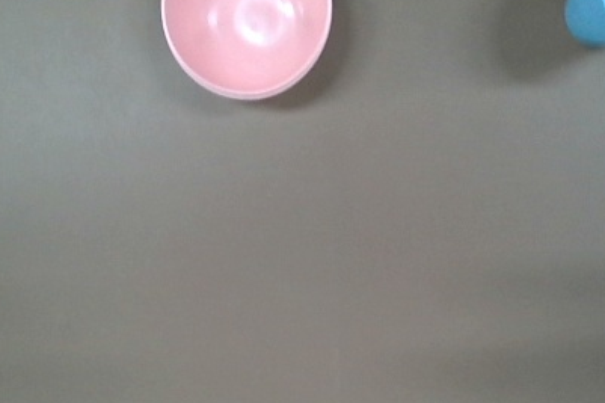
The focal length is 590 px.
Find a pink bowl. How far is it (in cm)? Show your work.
Pixel: (248, 2)
Edge pixels: (162, 5), (331, 5)
Size in pixels = 331 - 162 = 169 px
True size ≈ 13.5 cm
Depth = focal length * true size / size in pixels = 590 * 13.5 / 169 = 47.1 cm
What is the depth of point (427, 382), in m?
0.558
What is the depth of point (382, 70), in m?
0.504
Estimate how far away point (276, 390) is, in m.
0.576
